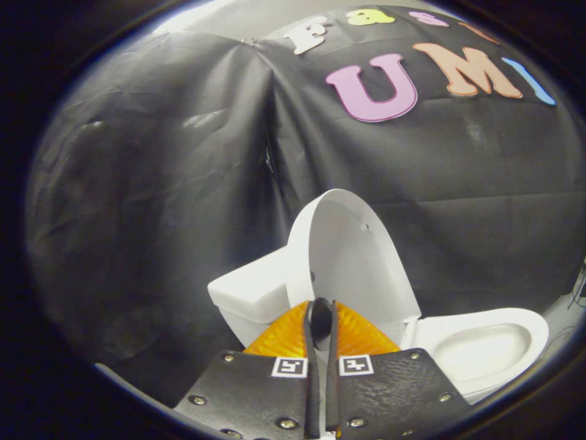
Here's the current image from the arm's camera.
Query: Give me the depth of the spot at (238, 298). Give it in cm. Just the number.
Result: 17.9
Query: What is the distance between the spot at (240, 223) and the spot at (238, 298), measured point to point? Give it in cm. Just the number.
Result: 37.0
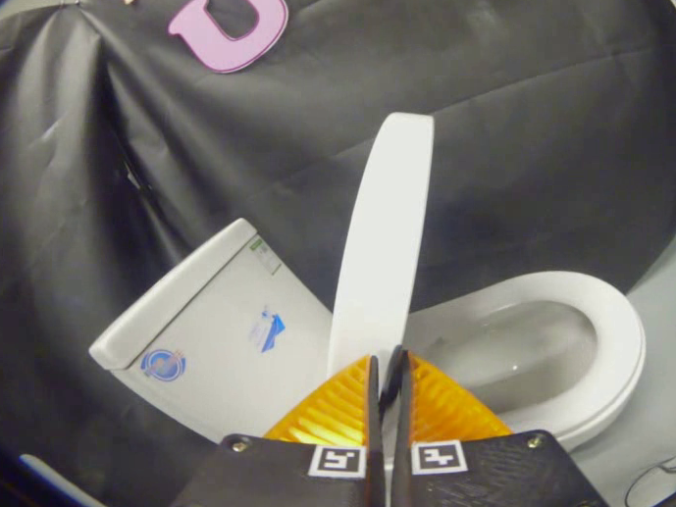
Query: Give me the depth of the spot at (575, 118). Give it in cm. Just the number.
Result: 44.3
Query: What is the distance between the spot at (265, 103) and the spot at (555, 323), measured point to point? Give it in cm. Just the number.
Result: 74.4
